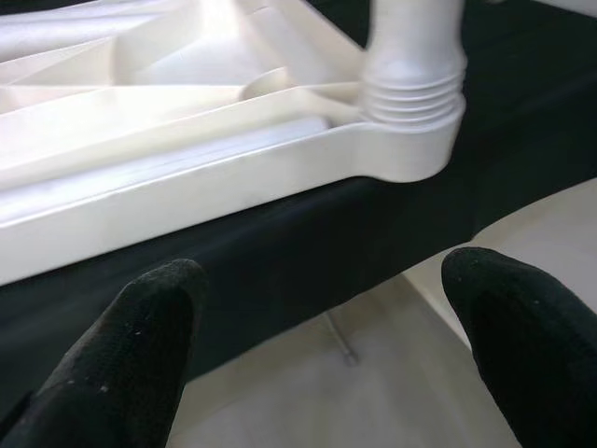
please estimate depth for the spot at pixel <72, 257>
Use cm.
About 17.2 cm from the camera.

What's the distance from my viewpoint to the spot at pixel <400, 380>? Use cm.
Roughly 82.5 cm.

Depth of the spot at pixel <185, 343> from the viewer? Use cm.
8.1 cm, roughly.

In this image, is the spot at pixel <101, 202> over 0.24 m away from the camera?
no

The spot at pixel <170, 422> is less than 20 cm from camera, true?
yes

